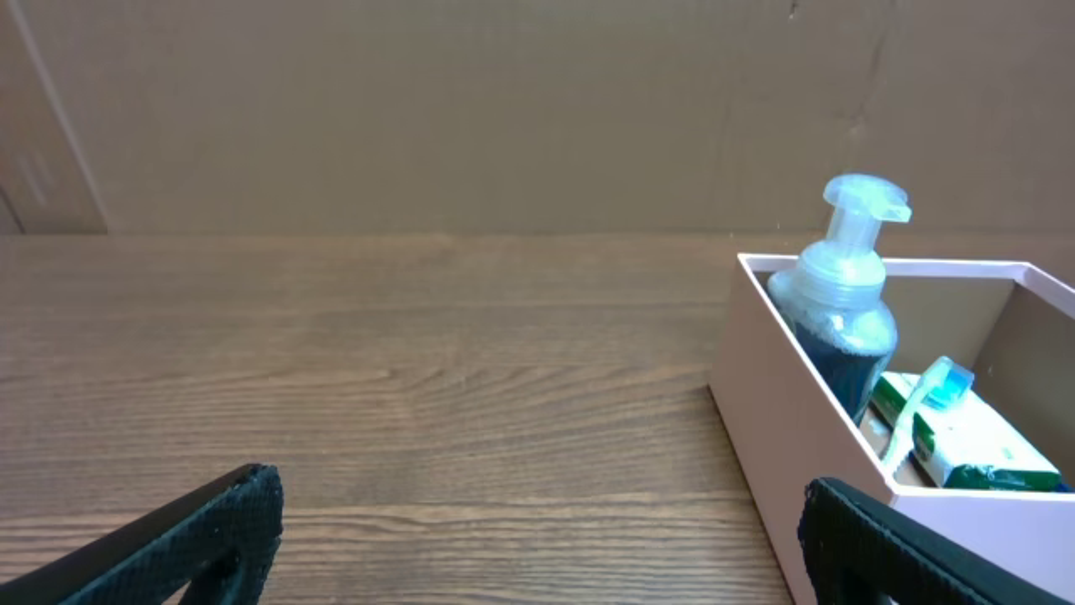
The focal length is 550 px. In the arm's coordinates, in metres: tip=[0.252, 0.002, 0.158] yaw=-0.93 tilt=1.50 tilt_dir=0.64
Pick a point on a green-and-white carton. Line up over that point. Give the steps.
Green-and-white carton: pixel (976, 454)
Spot straight below the gripper: below the picture
Offset right in the picture ~ 0.243 m
Offset up in the picture ~ 0.150 m
Picture right, in the arm's axes = (cos(yaw), sin(yaw)) = (cos(-0.93), sin(-0.93)) = (0.598, -0.802)
Picture up, in the arm's axes = (-sin(yaw), cos(yaw)) = (0.802, 0.598)
Move = offset right * picture right + offset up * picture up = 0.243 * (0.598, -0.802) + 0.150 * (0.802, 0.598) = (0.266, -0.105) m
Target = tip + move = (0.252, 0.002) + (0.266, -0.105) = (0.518, -0.103) m
Length of the move = sqrt(0.266**2 + (-0.105)**2) = 0.286 m
Already lined up (within 0.02 m)? 0.286 >= 0.02, so no
